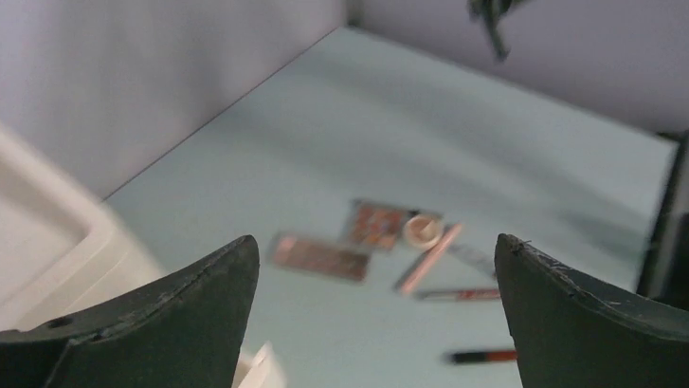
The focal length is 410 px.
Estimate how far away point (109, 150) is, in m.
0.59
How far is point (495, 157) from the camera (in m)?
0.66
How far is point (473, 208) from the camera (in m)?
0.60
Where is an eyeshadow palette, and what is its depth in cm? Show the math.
Pixel: (303, 254)
Edges: (275, 248), (366, 267)
Size in pixels = sqrt((366 - 275)^2 + (267 - 248)^2) = 93 px
Physical size: about 12.7 cm
Distance from the camera = focal length * physical size / size in pixels = 410 * 12.7 / 93 = 56.0 cm
